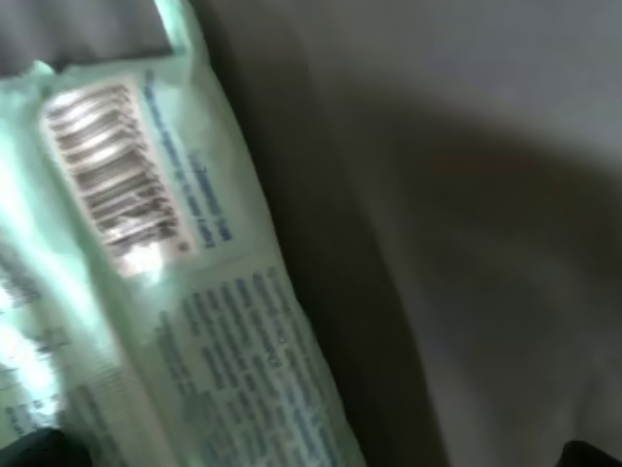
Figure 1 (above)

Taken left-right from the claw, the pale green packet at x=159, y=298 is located 2 centimeters to the left.
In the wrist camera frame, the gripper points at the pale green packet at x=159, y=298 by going up.
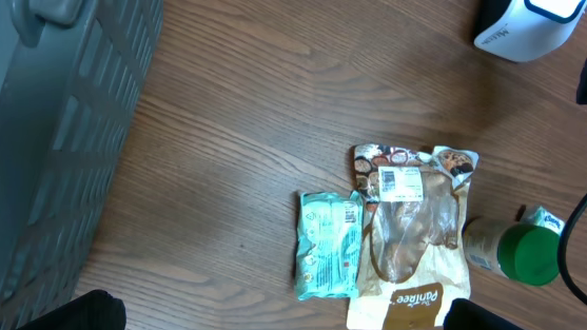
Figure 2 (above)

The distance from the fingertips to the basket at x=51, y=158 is 12 centimeters.
